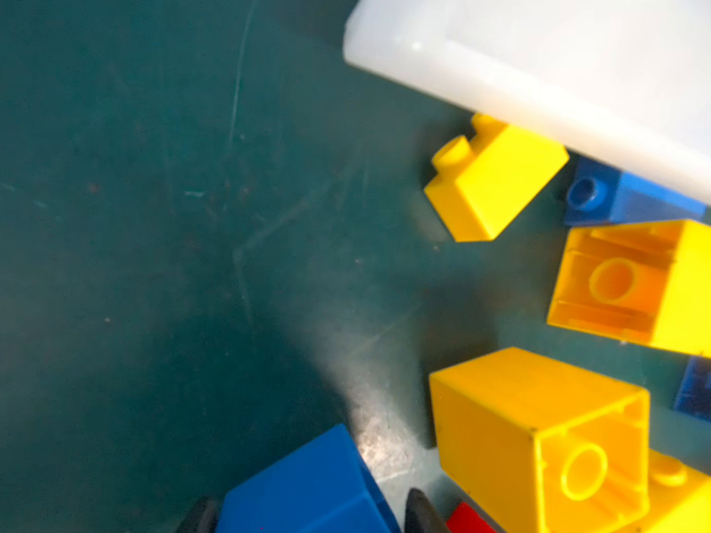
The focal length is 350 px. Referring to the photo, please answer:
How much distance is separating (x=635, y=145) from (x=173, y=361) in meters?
0.121

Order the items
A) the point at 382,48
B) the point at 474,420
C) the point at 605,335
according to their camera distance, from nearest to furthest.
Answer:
the point at 382,48 < the point at 474,420 < the point at 605,335

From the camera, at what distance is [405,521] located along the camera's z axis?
79 mm

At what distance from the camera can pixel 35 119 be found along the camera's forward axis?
7.1 cm

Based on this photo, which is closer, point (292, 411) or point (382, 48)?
point (382, 48)

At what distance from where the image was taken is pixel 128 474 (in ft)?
0.266

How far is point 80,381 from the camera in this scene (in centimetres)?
7.6

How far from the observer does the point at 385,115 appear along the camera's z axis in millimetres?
102

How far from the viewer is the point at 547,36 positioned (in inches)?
2.82

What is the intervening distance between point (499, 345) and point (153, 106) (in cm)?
12.2

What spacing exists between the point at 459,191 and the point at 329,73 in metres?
0.044

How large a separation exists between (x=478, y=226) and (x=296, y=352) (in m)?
0.059

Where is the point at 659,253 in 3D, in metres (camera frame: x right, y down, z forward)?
(0.081, -0.002, 0.108)

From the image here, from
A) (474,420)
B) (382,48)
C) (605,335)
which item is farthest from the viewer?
(605,335)

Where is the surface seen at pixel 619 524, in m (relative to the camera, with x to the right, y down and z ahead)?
(0.061, 0.057, 0.086)

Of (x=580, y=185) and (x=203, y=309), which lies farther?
(x=580, y=185)

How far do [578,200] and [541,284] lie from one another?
2.7 centimetres

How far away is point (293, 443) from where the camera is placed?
3.86 inches

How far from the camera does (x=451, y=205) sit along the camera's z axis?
0.101 meters

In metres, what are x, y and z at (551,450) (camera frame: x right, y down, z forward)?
(0.043, 0.038, 0.080)

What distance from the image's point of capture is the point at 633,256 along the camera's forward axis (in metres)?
0.113

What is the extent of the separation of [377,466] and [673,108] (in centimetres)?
11.1

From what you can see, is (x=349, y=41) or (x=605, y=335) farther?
(x=605, y=335)
